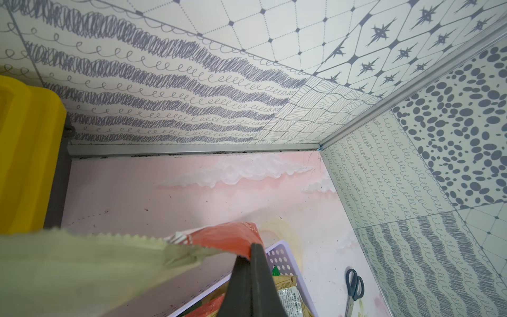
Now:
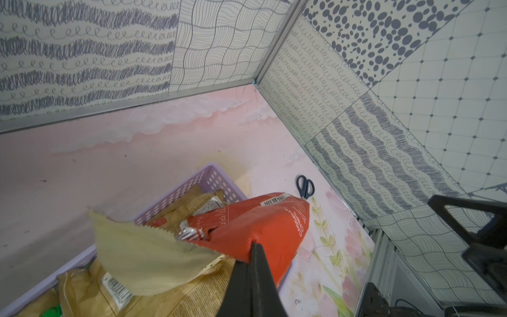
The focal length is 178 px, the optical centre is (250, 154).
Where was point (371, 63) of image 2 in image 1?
[463, 185]
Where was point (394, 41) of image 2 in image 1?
[500, 176]
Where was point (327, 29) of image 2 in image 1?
[416, 133]
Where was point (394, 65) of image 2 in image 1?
[494, 200]
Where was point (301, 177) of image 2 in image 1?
[351, 272]
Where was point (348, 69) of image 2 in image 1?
[432, 179]
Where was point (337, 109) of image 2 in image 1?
[407, 212]
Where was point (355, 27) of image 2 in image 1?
[451, 144]
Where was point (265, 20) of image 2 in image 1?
[354, 107]
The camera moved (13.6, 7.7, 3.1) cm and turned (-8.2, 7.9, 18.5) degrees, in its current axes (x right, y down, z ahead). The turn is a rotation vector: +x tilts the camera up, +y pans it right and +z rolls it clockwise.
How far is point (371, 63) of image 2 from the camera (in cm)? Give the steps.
Same point in image 1: (463, 185)
Lens distortion: small, but non-square pixels can throw off triangulation
Estimated depth ≈ 50.4 cm
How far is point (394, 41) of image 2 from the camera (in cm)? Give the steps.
Same point in image 1: (500, 176)
Lens distortion: small, but non-square pixels can throw off triangulation
Estimated depth ≈ 45.8 cm
